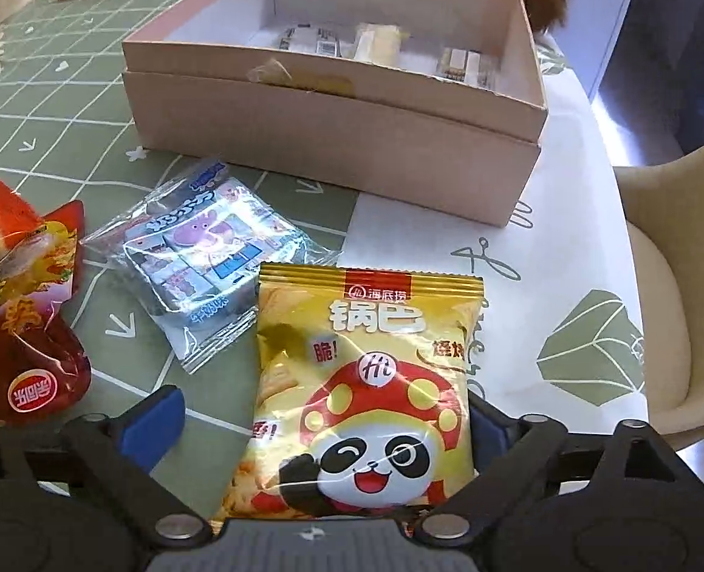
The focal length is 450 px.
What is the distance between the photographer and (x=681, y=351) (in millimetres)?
574

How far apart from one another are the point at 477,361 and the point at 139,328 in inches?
5.29

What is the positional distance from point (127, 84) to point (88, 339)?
12.9 cm

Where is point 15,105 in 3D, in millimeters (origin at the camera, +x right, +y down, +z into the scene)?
(-261, -144, 262)

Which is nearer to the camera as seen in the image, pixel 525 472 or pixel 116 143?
pixel 525 472

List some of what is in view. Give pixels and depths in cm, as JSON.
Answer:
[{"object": "yellow panda bag", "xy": [362, 398], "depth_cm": 13.3}, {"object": "pink box", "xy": [338, 119], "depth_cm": 18.6}]

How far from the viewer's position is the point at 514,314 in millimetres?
182

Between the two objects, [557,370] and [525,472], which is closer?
[525,472]

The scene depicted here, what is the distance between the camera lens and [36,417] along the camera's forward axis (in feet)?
0.410

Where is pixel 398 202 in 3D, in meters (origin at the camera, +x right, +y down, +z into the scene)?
(0.023, -0.040, 0.215)

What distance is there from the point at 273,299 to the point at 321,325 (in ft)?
0.071

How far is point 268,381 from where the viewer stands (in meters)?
0.145

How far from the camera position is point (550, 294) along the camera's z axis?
184 mm

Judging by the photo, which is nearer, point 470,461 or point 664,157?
point 470,461

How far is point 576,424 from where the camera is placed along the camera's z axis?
13.2cm

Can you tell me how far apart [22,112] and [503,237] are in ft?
1.117

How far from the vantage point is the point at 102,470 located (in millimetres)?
64

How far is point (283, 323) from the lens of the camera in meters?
0.153
